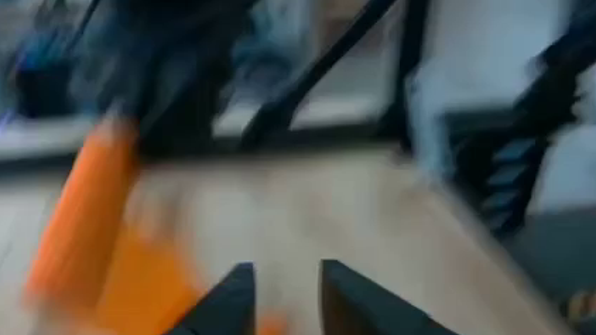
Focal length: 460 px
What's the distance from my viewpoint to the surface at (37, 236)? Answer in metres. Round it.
0.49 m
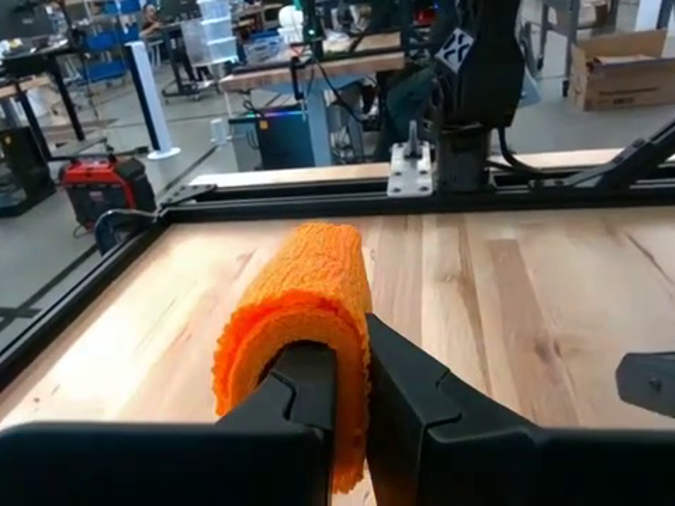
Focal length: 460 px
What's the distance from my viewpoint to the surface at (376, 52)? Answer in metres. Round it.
1.94 m
